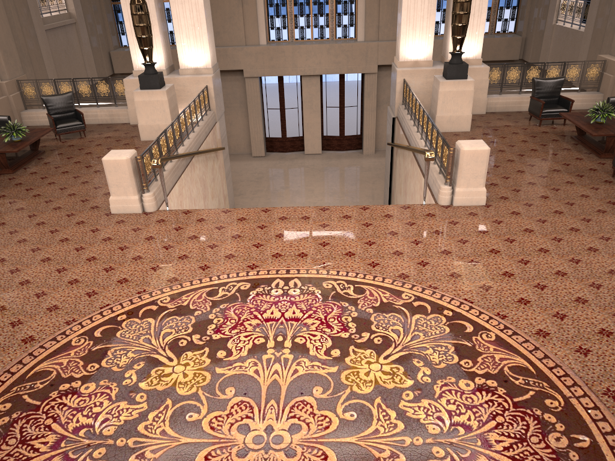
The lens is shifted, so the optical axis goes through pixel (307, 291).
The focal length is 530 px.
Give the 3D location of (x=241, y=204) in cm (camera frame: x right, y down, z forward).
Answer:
(-194, -254, 1548)

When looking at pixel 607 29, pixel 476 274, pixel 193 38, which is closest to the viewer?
pixel 476 274

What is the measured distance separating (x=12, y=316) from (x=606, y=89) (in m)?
12.1

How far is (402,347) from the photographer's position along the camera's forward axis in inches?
189

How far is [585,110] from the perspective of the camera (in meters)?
11.6

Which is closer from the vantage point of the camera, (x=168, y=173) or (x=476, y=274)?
(x=476, y=274)

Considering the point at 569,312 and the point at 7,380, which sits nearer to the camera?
the point at 7,380

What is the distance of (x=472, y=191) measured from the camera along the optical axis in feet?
24.0

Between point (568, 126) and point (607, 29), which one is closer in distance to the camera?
point (568, 126)

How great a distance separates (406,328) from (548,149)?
6.21 meters

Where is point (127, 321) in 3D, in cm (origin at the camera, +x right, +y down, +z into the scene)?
(-181, 30, 530)

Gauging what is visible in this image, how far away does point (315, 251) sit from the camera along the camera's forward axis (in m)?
6.40

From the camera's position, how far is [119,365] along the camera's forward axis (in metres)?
4.71

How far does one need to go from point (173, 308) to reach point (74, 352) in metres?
1.04

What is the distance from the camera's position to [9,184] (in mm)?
8835

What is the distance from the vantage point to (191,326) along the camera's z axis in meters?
5.19

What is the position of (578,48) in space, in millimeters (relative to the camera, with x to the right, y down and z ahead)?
(7015, -6285, 13719)

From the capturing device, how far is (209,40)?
11.3 metres

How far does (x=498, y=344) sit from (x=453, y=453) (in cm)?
140

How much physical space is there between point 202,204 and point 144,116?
215cm

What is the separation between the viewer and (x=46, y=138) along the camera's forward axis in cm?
1117

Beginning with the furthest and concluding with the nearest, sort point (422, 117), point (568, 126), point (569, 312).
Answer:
1. point (568, 126)
2. point (422, 117)
3. point (569, 312)

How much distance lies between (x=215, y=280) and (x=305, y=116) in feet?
45.6
